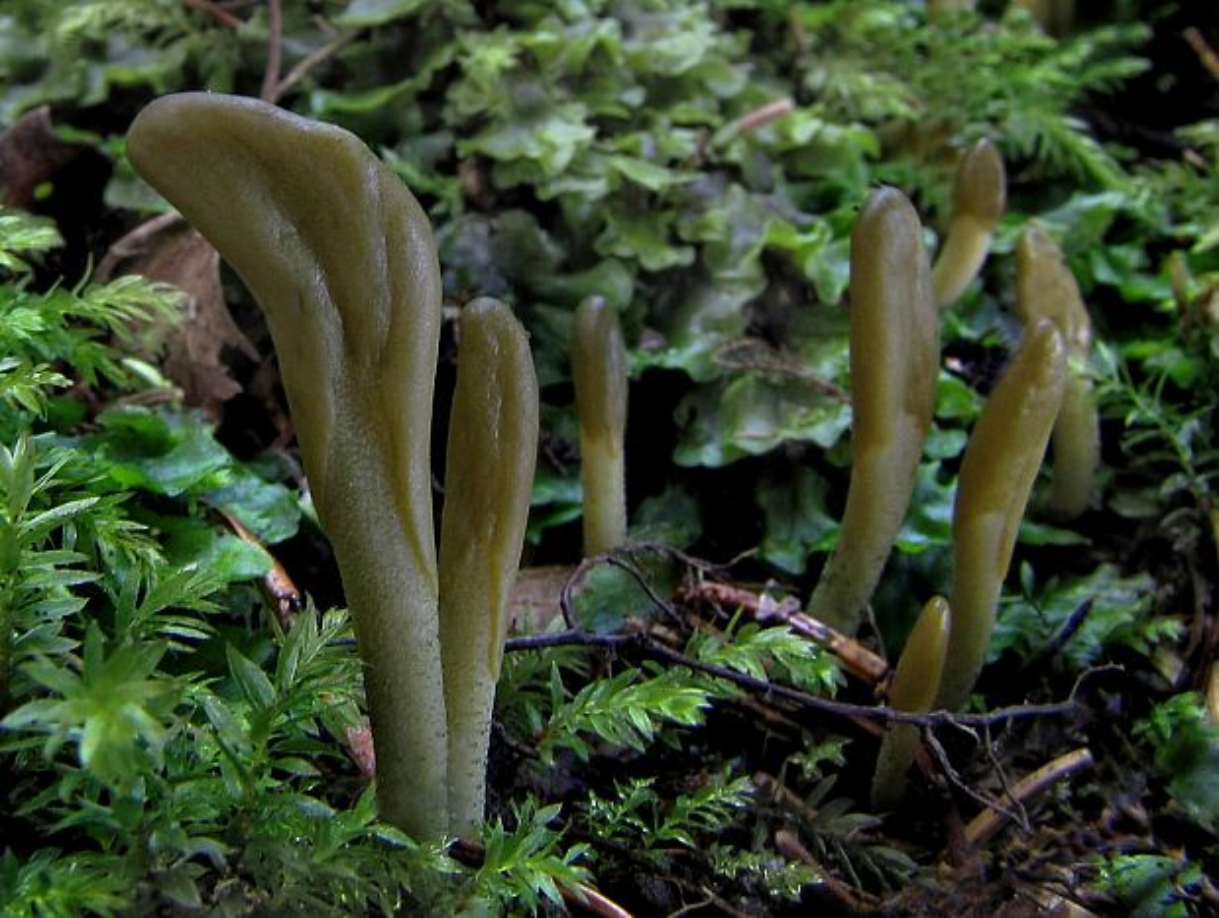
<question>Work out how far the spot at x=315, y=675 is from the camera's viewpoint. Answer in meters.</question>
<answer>0.105 m</answer>
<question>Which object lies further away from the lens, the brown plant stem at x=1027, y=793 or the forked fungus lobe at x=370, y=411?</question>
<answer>the brown plant stem</answer>
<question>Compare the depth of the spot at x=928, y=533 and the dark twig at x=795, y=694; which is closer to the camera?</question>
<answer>the dark twig at x=795, y=694</answer>
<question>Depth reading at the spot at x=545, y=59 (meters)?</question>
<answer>0.163 m</answer>
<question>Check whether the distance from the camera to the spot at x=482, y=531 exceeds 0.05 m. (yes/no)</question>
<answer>yes</answer>
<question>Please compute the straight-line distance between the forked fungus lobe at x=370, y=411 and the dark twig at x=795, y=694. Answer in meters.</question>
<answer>0.036 m</answer>
